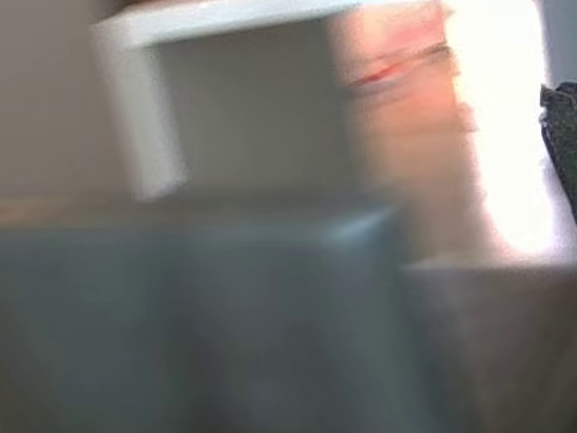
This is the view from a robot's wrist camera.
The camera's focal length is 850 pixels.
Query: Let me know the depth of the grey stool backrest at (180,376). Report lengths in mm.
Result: Roughly 479 millimetres.
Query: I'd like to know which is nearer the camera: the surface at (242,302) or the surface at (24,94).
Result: Pretty sure it's the surface at (242,302).
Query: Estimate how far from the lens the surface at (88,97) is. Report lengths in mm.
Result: I'd estimate 2374 millimetres.
